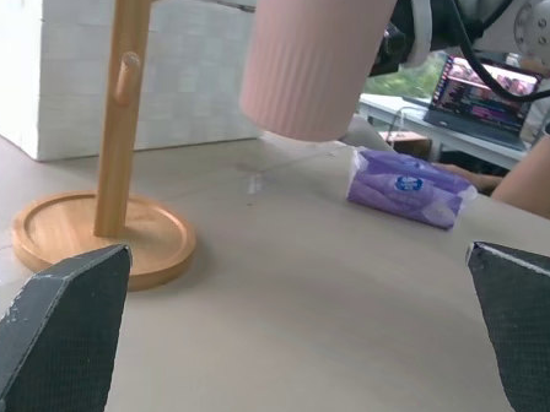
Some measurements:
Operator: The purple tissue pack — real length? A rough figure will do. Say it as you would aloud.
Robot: Twelve centimetres.
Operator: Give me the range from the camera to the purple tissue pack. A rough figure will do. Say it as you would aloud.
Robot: Fifty-two centimetres.
